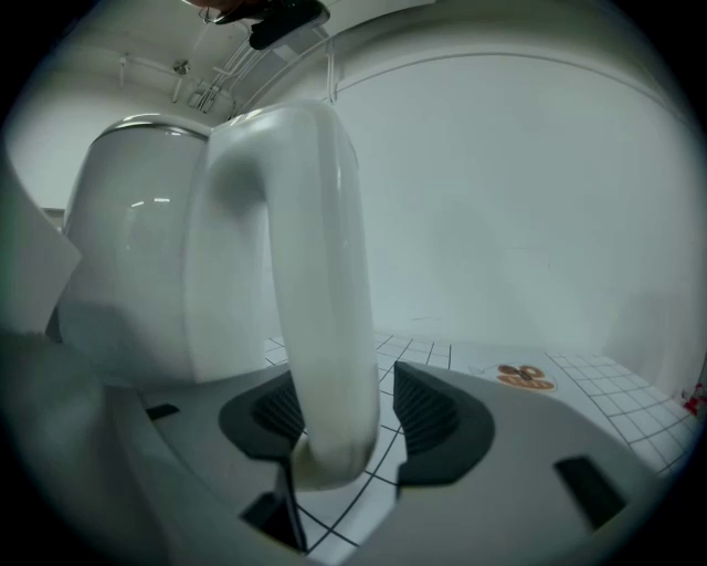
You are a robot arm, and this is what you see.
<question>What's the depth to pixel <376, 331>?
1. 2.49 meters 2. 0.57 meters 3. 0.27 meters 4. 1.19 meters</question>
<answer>2</answer>
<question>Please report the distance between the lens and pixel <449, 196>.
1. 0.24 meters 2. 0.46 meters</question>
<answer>2</answer>
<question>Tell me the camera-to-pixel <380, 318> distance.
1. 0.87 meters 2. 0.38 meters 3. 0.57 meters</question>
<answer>3</answer>
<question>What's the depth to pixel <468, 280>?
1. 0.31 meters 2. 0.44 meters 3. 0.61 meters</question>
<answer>2</answer>
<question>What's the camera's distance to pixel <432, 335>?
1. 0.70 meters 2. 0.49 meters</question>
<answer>2</answer>
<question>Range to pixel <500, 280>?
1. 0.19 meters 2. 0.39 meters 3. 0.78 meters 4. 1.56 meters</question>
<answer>2</answer>
